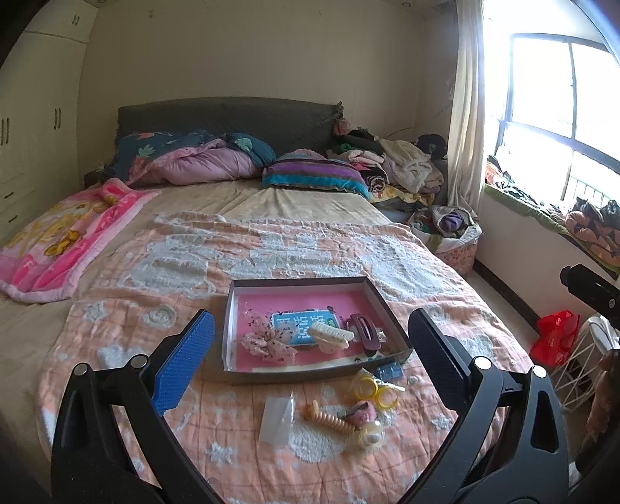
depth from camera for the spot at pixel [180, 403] Approximately 24 cm.
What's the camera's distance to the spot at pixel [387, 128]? Approximately 222 cm.
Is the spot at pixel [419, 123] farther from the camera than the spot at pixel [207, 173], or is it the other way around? The spot at pixel [419, 123].
